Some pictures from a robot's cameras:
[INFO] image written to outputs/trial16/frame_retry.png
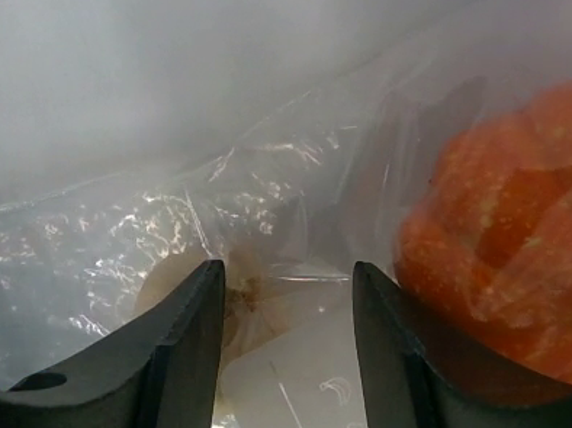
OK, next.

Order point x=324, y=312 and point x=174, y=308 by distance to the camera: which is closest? Point x=174, y=308
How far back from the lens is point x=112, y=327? 18.5 centimetres
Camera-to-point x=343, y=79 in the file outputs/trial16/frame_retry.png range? 15.5 centimetres
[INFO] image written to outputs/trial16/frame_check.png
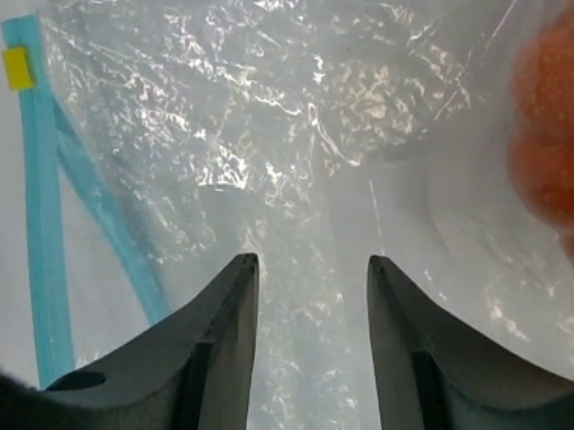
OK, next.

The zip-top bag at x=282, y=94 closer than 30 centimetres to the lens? Yep
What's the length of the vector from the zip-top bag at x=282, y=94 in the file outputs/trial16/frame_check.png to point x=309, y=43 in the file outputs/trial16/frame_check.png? 2.0 centimetres
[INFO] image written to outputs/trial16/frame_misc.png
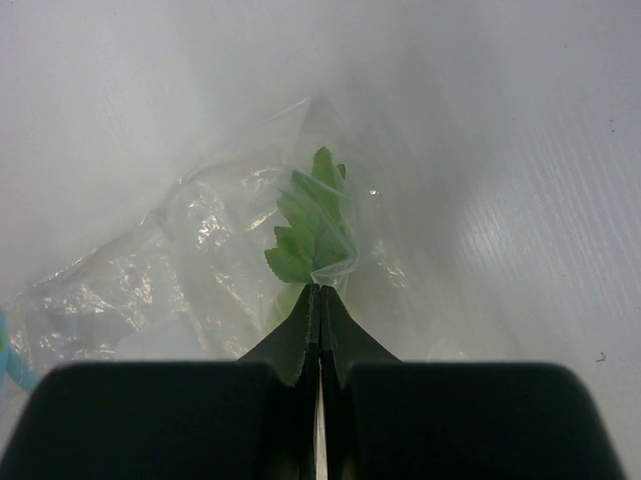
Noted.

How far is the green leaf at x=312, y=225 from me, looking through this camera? 18.4 centimetres
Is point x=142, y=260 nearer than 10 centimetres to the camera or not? Nope
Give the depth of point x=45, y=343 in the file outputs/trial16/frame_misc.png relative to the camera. 27.7 centimetres
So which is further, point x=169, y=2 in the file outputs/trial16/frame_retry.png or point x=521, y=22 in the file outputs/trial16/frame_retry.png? Point x=169, y=2 in the file outputs/trial16/frame_retry.png
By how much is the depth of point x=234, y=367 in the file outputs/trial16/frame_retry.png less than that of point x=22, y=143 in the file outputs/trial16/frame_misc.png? 7.2 centimetres
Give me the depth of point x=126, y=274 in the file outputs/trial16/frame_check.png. 25.8 centimetres
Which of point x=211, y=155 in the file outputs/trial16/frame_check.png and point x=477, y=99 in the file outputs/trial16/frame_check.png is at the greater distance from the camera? Point x=211, y=155 in the file outputs/trial16/frame_check.png
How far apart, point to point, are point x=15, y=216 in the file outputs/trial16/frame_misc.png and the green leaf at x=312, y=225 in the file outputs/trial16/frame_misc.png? 22.0 centimetres
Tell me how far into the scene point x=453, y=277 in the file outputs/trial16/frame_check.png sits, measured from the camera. 18.7 centimetres
